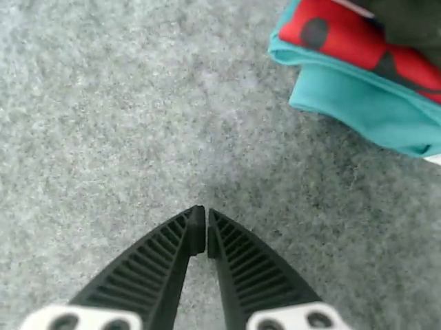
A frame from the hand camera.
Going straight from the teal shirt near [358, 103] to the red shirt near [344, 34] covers 2.4 centimeters.
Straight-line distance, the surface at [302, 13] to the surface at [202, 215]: 8.1 centimeters.
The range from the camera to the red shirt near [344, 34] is 9.6 centimeters.
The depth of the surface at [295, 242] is 12.9 centimeters.
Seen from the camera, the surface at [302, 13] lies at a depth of 10.2 centimeters.
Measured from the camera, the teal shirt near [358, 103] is 10.7 centimeters away.
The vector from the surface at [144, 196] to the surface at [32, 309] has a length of 7.0 centimeters.
